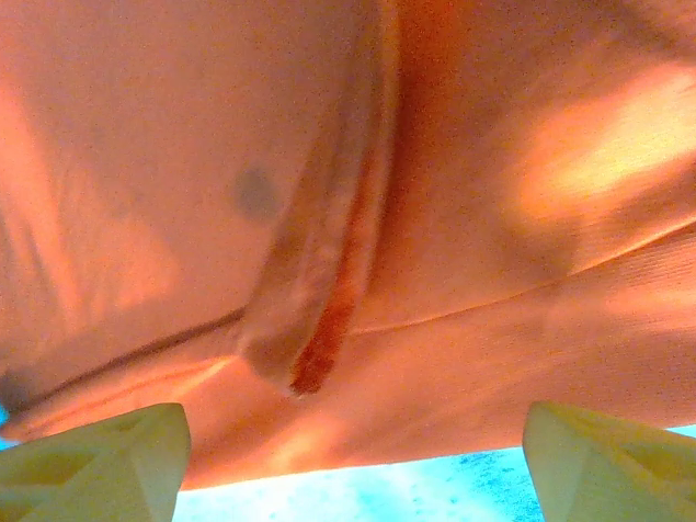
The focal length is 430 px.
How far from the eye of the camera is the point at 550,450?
0.268 ft

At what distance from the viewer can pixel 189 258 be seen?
0.660 ft

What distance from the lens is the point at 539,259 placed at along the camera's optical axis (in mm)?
124

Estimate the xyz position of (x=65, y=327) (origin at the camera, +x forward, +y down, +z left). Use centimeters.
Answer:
(28.7, 4.5, 19.1)

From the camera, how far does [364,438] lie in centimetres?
18.5

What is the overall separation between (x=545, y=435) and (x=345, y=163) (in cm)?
9.3

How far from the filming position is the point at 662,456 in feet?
0.23

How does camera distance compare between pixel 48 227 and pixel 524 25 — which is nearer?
pixel 524 25

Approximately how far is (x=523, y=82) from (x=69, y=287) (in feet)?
0.90

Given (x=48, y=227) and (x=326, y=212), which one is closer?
(x=326, y=212)

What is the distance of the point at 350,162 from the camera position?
13.6 cm

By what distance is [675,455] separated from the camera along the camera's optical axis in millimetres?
69

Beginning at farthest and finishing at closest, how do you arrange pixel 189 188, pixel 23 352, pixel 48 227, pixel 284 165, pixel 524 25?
pixel 23 352
pixel 48 227
pixel 189 188
pixel 284 165
pixel 524 25

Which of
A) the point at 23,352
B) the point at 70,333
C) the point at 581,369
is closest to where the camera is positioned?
the point at 581,369

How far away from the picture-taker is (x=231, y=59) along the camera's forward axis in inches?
6.01

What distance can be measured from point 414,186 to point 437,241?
0.02 meters

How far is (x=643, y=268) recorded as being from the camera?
11.3 centimetres

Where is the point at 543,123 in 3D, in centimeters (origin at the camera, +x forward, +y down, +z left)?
(11.2, -3.6, -5.1)

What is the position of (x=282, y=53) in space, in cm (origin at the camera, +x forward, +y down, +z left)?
(14.3, -6.9, 2.2)

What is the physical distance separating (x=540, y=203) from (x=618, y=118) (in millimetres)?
27

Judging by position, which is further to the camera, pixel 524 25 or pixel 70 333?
pixel 70 333

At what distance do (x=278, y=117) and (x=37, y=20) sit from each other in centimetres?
13.7

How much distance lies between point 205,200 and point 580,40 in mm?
144
